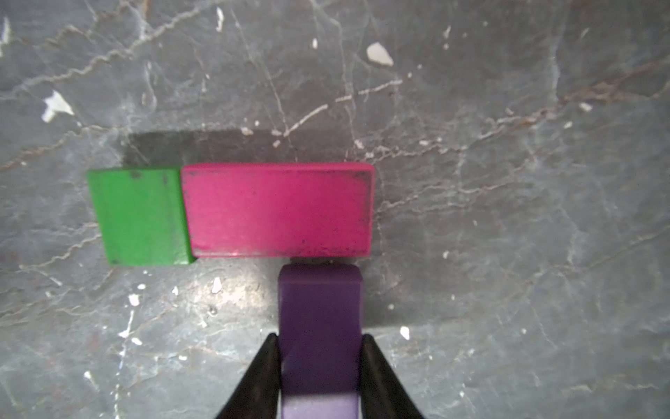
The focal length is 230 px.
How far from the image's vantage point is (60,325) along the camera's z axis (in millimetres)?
102

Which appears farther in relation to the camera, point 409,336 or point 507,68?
point 409,336

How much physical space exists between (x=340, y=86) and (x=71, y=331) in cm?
14.9

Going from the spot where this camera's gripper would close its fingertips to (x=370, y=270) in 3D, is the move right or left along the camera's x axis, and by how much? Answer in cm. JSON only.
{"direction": "right", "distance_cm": 1.9}

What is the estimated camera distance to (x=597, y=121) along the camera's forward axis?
0.275 ft

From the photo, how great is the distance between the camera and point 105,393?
0.369 feet

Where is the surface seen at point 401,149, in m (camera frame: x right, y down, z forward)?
(0.029, -0.021, 0.085)

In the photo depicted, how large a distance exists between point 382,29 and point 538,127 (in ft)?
0.212

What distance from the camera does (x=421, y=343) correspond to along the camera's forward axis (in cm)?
10.8

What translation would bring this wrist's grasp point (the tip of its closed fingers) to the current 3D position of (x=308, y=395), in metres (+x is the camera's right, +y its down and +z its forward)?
(-0.006, 0.012, -0.010)

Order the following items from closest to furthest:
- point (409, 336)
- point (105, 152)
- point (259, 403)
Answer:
point (259, 403) < point (105, 152) < point (409, 336)

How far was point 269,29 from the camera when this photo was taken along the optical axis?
0.247 feet

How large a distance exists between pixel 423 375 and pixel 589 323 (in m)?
0.078

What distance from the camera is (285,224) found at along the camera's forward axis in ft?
0.251

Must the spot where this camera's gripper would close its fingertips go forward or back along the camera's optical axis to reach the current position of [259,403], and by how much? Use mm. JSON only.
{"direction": "back", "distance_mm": 32}

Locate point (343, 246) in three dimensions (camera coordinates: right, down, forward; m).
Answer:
(0.007, 0.011, 0.079)

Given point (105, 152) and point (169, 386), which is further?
point (169, 386)

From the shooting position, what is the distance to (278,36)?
0.248 ft

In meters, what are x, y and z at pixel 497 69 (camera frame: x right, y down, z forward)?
(0.059, -0.044, 0.079)

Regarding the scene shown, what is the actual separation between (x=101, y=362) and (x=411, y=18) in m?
0.182

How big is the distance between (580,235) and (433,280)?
0.061 metres

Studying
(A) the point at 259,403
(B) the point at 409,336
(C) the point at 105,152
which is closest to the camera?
(A) the point at 259,403

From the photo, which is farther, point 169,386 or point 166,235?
point 169,386

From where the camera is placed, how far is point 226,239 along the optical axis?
0.254 feet

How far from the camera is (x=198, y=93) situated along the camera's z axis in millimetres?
80

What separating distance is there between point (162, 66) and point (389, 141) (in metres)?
0.080

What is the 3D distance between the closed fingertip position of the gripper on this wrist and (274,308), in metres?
0.025
